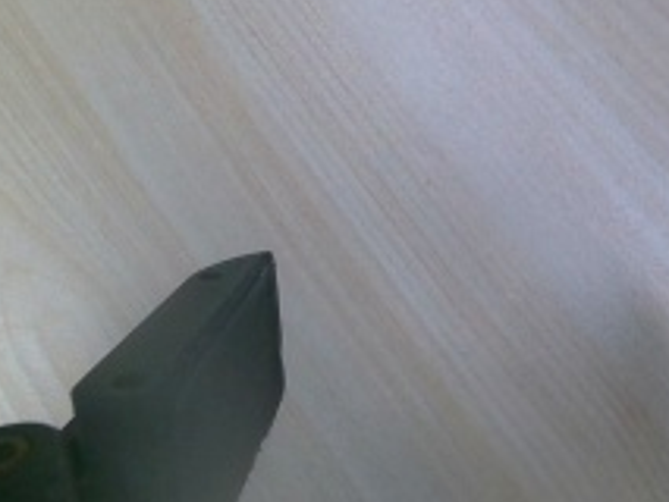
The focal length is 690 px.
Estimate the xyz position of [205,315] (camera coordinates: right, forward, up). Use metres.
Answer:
(-0.014, 0.083, -0.007)

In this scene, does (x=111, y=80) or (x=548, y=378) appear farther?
(x=111, y=80)

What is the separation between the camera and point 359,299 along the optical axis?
0.148 metres

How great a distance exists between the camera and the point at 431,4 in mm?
151

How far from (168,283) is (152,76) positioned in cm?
4.8

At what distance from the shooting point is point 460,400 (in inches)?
5.54

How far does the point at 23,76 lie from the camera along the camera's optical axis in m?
0.174

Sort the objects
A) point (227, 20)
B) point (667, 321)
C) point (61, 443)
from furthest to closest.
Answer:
point (227, 20) → point (667, 321) → point (61, 443)

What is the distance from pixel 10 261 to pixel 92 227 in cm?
2.0

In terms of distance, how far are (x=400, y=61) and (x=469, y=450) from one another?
0.086 meters

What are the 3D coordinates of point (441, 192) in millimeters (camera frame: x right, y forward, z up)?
(23, 146, 13)

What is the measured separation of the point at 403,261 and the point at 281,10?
0.064 m

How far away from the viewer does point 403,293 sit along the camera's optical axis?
0.479ft

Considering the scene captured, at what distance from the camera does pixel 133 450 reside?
0.070 meters

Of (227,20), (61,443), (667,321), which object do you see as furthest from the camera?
(227,20)

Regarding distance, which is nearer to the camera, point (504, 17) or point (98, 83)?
point (504, 17)

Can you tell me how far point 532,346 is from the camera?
138mm

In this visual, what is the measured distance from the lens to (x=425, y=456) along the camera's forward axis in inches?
5.57

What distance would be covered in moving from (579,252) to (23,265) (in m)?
0.124

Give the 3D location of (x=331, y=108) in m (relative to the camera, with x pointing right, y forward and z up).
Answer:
(0.000, 0.154, 0.032)

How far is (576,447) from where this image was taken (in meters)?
0.134

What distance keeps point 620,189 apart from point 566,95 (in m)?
0.024

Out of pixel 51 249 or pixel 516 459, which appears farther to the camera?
pixel 51 249
